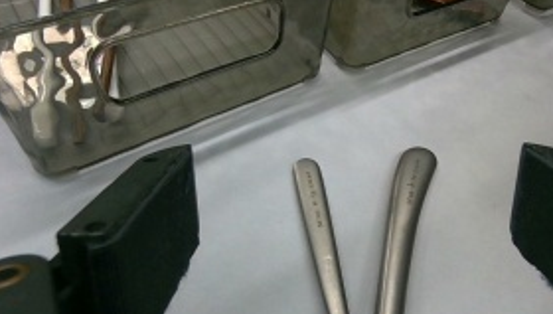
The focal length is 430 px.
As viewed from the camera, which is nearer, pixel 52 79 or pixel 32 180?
pixel 52 79

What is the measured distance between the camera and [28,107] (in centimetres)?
16.2

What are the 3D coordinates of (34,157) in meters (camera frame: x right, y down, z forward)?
(-0.097, 0.000, 0.183)

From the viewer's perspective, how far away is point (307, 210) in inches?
7.51

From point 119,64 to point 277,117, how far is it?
0.302 feet

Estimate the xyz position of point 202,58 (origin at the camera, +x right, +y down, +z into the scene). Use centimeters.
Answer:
(-4.1, -5.6, 24.7)

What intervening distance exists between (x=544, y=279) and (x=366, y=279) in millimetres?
80

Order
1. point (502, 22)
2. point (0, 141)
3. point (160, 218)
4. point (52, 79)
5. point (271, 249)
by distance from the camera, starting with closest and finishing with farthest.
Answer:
point (160, 218) < point (52, 79) < point (271, 249) < point (0, 141) < point (502, 22)

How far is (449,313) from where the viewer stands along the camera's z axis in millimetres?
167

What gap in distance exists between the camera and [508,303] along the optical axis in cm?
17.0

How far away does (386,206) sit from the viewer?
197 mm

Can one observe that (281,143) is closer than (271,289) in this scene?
No

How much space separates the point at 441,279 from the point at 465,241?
0.92 inches

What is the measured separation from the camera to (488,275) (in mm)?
177

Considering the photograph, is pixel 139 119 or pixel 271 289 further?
pixel 139 119

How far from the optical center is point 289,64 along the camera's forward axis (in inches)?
8.79

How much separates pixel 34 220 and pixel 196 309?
7.7cm

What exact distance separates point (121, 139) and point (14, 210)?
0.161ft

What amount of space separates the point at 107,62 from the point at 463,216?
0.197 metres

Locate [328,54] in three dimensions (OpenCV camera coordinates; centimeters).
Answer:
(3.3, -6.4, 26.2)

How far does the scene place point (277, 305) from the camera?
0.548ft

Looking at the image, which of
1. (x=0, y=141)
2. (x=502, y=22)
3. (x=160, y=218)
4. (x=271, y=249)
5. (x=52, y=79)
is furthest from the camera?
(x=502, y=22)

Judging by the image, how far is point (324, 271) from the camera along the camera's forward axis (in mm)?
174
